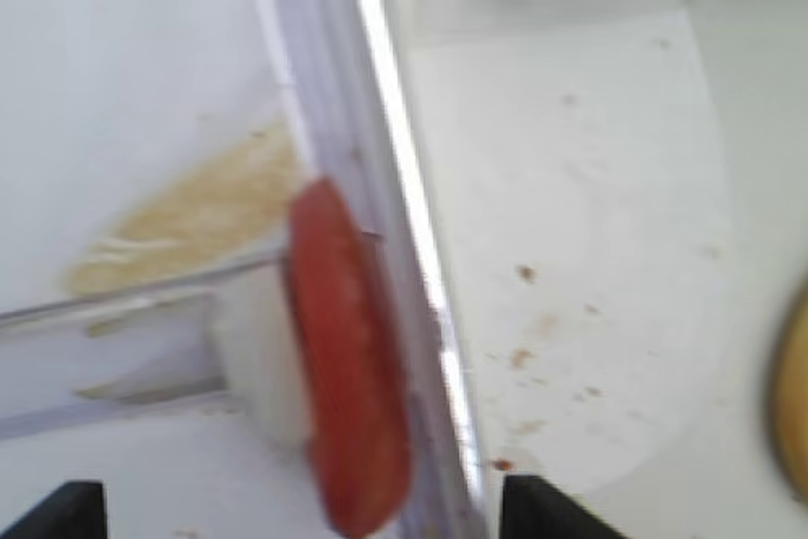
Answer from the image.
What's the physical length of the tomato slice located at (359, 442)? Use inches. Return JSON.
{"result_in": 3.2}
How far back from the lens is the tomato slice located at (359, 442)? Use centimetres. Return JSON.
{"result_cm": 17.4}
